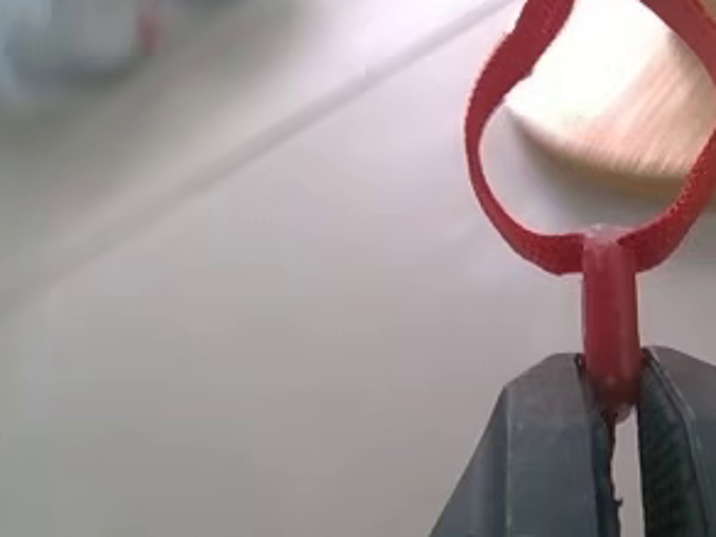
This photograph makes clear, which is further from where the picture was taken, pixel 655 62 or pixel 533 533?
pixel 655 62

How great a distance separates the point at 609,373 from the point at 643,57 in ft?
0.693

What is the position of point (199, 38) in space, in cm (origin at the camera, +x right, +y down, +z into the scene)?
(-6.2, -9.2, 41.1)

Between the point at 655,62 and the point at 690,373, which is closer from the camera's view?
the point at 690,373

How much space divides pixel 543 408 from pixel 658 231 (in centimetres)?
3.7

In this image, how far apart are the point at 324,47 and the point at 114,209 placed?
0.097 metres

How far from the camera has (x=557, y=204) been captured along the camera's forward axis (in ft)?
0.860

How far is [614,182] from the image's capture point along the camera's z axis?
0.836 ft

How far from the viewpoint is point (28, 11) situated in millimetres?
377

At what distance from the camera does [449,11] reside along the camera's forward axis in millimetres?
361

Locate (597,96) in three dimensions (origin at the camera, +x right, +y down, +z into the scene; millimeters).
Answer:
(69, -50, 275)

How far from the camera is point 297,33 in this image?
389mm

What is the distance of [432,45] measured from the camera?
35.5 centimetres

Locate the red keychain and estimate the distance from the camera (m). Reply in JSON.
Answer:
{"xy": [604, 165], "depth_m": 0.256}

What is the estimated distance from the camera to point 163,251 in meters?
0.324

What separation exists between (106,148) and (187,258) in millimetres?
92

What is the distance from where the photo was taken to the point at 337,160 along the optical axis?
329 millimetres
